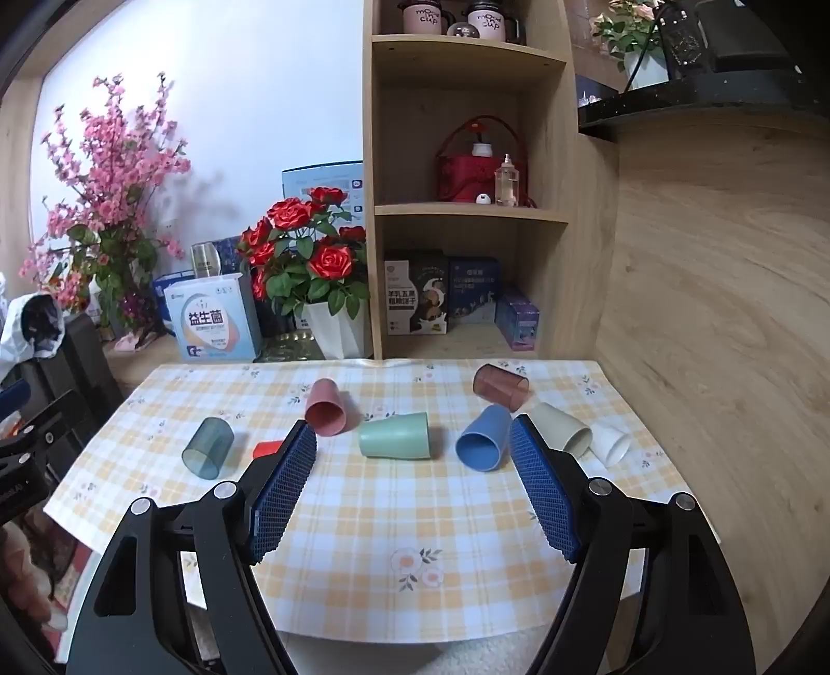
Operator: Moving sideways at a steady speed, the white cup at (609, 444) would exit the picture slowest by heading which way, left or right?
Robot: left
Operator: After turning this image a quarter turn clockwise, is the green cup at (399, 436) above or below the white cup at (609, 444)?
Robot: above
